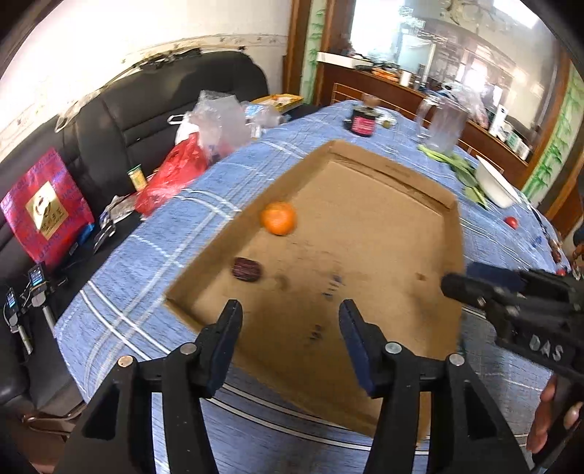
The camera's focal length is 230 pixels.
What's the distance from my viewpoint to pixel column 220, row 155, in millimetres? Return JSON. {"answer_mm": 674}
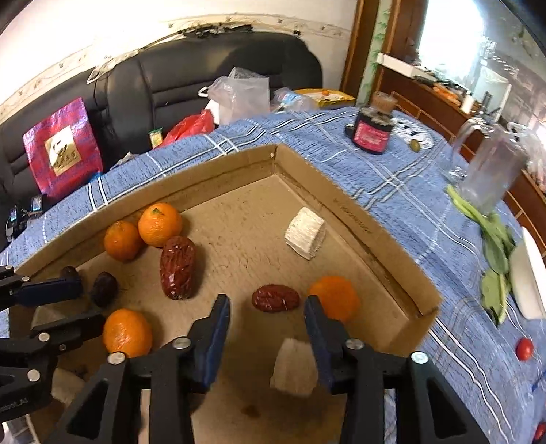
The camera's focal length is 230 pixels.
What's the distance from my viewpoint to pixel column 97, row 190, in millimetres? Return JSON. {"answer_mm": 188}
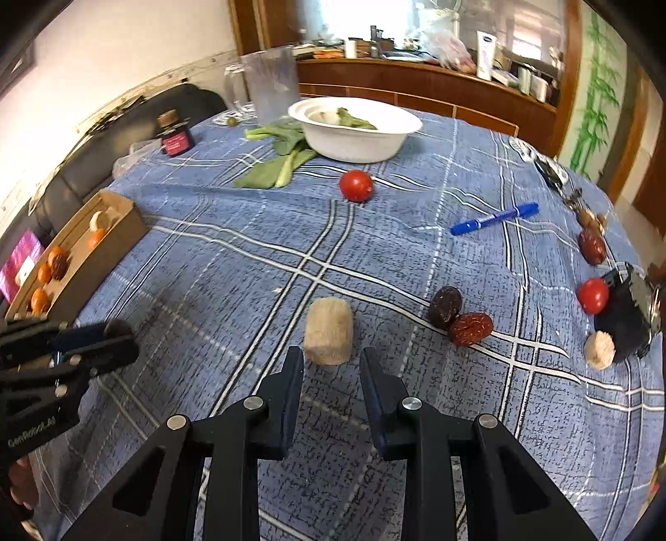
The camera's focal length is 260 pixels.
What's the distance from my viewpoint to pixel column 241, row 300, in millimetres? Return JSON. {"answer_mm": 167}
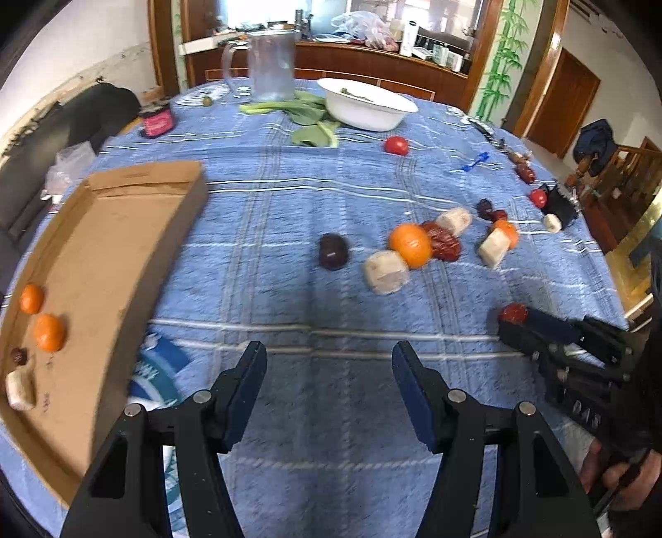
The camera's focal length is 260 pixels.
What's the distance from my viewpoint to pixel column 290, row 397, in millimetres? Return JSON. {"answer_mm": 137}
